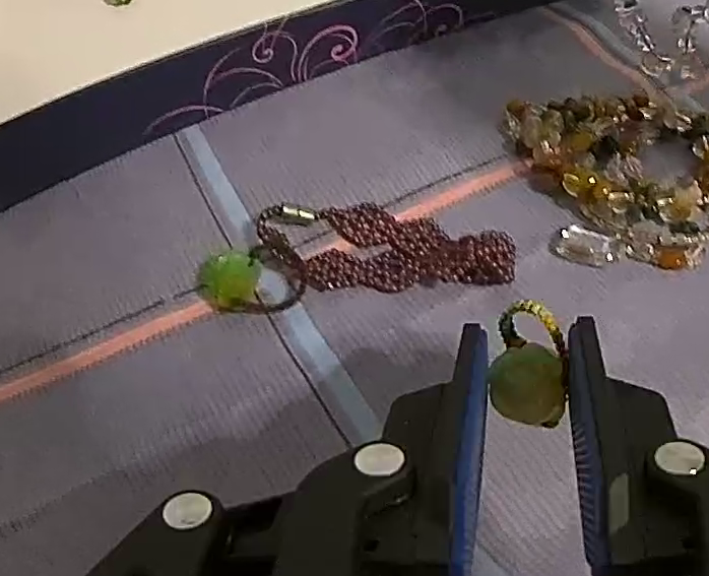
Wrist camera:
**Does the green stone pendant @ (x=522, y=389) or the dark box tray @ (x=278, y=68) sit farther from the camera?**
The dark box tray

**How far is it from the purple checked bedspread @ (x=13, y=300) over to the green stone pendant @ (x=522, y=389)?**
149 millimetres

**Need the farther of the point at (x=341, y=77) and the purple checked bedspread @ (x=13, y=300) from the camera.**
The point at (x=341, y=77)

